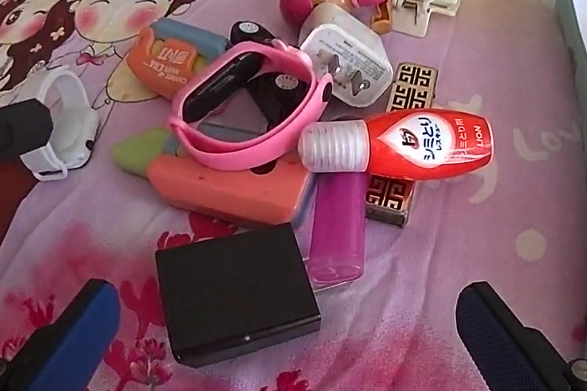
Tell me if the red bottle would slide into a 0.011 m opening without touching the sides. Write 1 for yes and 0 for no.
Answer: 0
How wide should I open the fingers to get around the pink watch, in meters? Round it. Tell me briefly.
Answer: About 0.06 m across.
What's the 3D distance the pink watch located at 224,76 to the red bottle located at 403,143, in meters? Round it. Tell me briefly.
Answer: Roughly 0.08 m.
